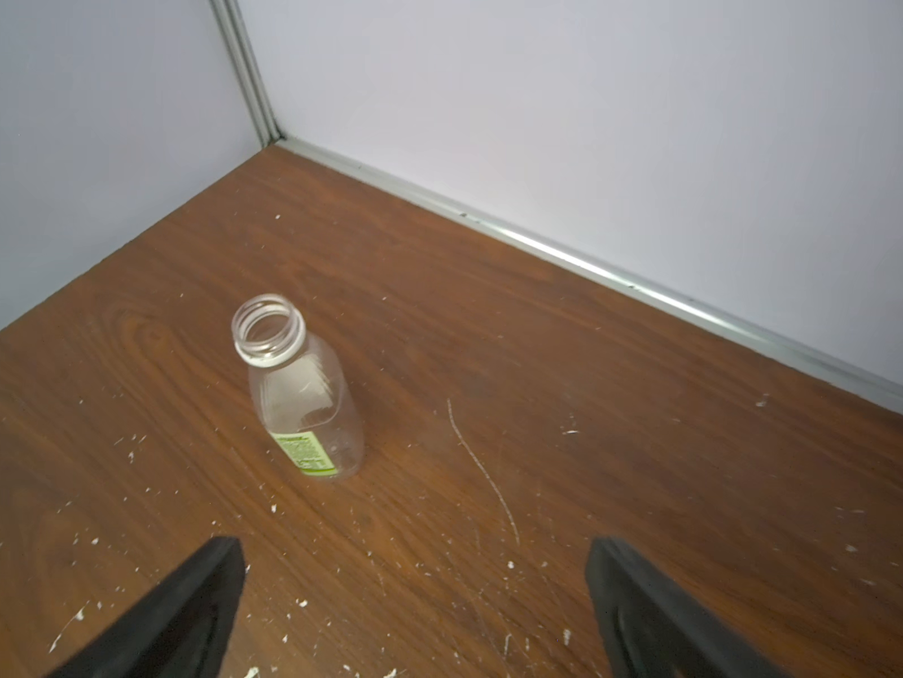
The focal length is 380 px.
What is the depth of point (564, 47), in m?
0.351
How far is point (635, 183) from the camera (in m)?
0.391
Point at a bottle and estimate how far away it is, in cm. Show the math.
Pixel: (302, 401)
Opposite edges: (254, 404), (341, 371)
Apparent size = √((341 - 254)² + (404 - 371)²) = 93 px
Real size ≈ 6.4 cm
Depth = focal length · real size / apparent size = 380 · 6.4 / 93 = 26.2 cm
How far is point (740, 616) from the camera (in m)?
0.299
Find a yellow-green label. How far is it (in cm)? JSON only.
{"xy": [302, 448], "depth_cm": 29.3}
